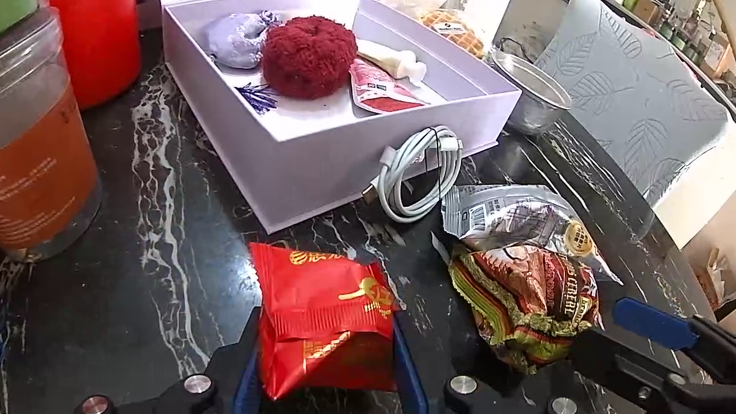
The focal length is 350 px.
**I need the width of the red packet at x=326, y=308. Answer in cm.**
4.0

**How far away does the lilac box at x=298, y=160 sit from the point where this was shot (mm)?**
155

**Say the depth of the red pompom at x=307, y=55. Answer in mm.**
225

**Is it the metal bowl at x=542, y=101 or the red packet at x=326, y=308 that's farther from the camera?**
metal bowl

